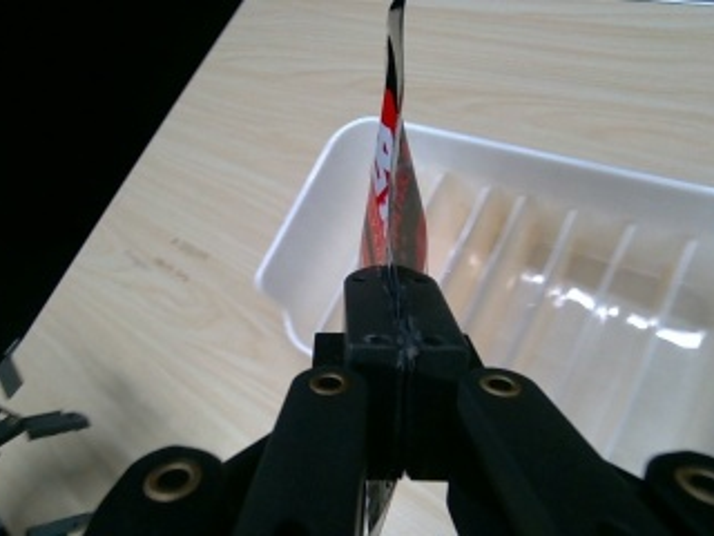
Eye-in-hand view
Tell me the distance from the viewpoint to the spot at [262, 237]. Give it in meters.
0.414
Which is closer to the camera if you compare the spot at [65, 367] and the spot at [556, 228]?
spot at [556, 228]
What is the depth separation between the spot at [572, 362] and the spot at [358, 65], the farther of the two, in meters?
0.158
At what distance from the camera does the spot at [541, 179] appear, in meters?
0.259
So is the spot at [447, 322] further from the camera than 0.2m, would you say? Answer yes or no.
No
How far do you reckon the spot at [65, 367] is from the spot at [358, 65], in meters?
0.395
